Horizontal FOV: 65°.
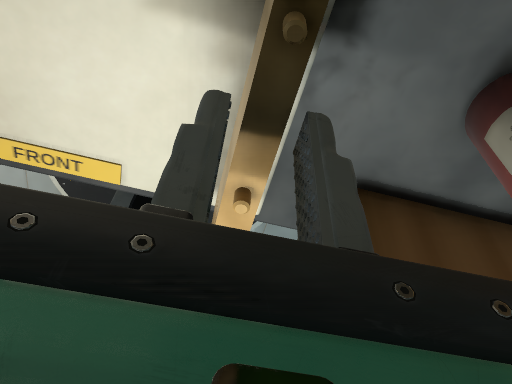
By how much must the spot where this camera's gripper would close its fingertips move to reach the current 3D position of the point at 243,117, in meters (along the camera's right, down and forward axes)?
(-0.008, -0.003, 0.002)

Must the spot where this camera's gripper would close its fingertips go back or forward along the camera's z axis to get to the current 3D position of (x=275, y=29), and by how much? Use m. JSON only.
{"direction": "back", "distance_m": 0.021}

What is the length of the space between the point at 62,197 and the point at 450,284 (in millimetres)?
79

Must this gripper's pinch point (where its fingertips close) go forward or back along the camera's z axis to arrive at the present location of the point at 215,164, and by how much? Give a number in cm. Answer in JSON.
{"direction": "back", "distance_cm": 4.5}

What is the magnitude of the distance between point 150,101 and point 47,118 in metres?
0.072

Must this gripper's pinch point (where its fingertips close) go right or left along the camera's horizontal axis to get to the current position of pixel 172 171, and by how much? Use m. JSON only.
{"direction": "left", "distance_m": 0.026}

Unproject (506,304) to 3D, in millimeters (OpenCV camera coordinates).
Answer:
(51, 23, 81)

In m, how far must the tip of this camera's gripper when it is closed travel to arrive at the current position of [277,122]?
0.006

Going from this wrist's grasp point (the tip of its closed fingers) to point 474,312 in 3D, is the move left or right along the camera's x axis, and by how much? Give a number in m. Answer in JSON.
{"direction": "right", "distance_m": 0.039}

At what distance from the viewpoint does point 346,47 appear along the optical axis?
24.3 cm

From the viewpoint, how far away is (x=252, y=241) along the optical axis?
79mm

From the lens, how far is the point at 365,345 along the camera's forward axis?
0.217 feet

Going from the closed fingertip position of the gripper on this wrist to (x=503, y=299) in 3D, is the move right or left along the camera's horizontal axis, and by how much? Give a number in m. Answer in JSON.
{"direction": "right", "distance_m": 0.047}

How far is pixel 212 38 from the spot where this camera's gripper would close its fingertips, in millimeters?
89

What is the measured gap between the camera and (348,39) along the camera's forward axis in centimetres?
24.0

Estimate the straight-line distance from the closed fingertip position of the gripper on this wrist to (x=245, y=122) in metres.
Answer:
0.008

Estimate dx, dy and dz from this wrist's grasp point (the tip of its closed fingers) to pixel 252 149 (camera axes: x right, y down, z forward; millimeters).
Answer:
(-5, 9, 11)

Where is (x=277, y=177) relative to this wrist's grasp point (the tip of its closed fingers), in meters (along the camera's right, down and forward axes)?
(0.013, 0.017, 0.145)

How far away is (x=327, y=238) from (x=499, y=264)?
23.8 centimetres

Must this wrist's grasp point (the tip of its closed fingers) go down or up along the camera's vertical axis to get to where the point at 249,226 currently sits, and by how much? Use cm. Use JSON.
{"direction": "down", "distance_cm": 4.5}
